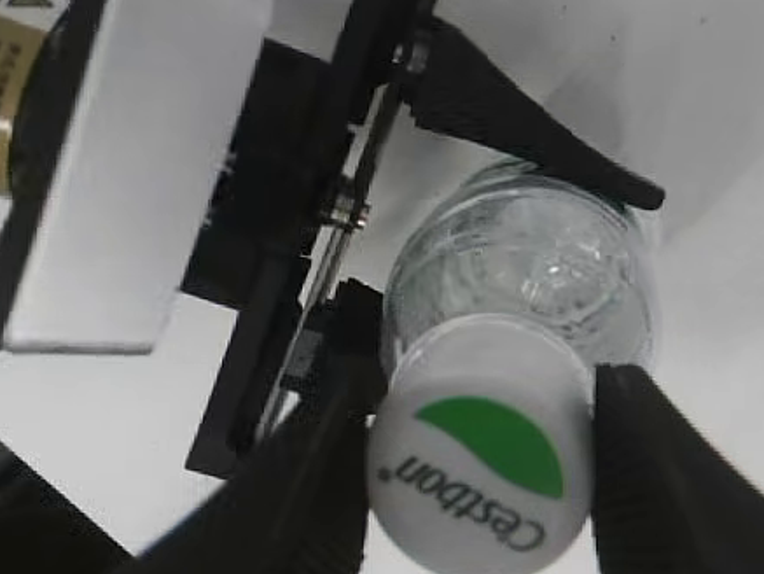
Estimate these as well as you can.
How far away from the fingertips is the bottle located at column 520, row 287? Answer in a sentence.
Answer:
Distance from the claw tips to the bottle located at column 520, row 287 is estimated at 48 millimeters.
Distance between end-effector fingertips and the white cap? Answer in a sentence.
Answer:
From the end effector fingertips to the white cap it is 11 millimeters.
